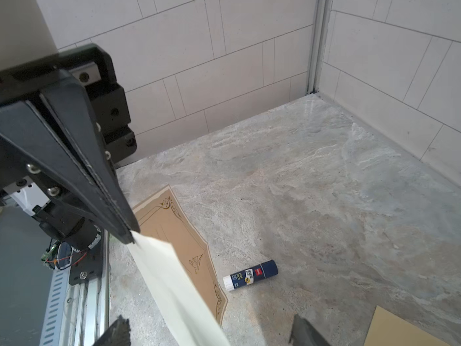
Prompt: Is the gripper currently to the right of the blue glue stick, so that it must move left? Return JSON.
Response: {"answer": false}

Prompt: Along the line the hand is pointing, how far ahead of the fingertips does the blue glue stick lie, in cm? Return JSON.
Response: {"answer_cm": 23.8}

